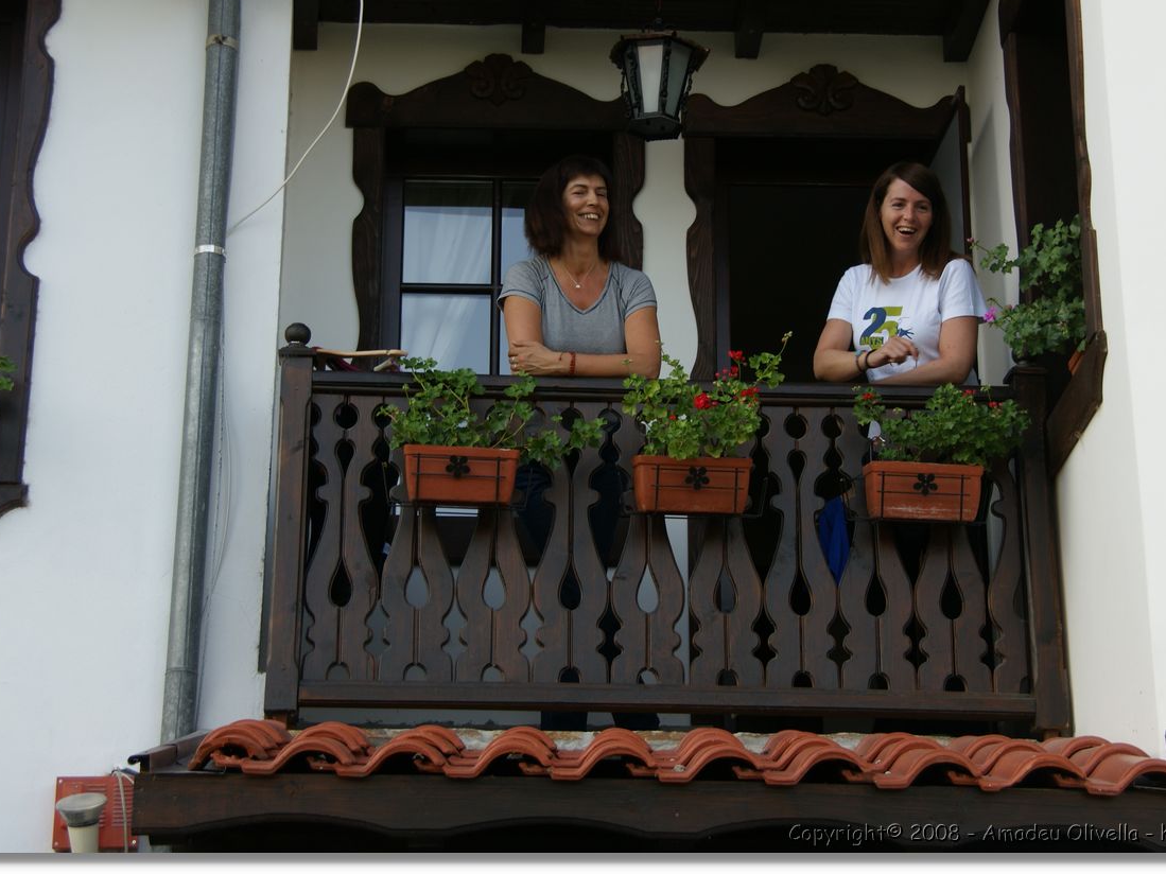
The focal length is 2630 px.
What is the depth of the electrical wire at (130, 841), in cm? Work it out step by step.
Opposite edges: (120, 767), (133, 851)
Physical size ≈ 19.9 cm
Apparent size = √((133 − 120)² + (851 − 767)²) = 85 px
Distance from the camera = focal length × physical size / apparent size = 2630 × 19.9 / 85 = 615.7 cm
